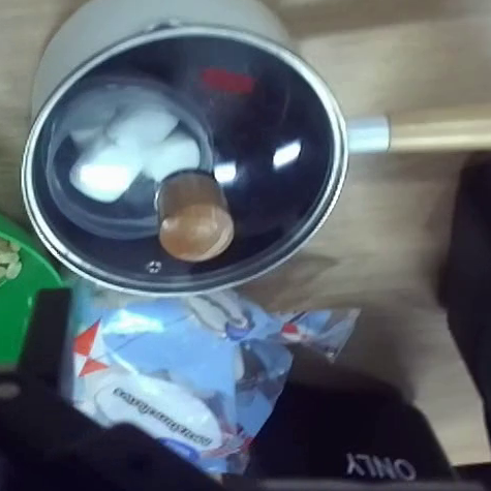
**I'm about to grab the wooden knob at (x=196, y=231). How wide is it?**
3.2 cm.

**Would you mind estimating how wide the lid is?**
16.0 cm.

**So how far is the lid at (x=187, y=148) from the wooden knob at (x=196, y=231)?**
6.7 cm.

**How far is the wooden knob at (x=196, y=231) from me, looking through this camera?**
34.5 cm.

**depth from camera for the lid**
39.6 cm.

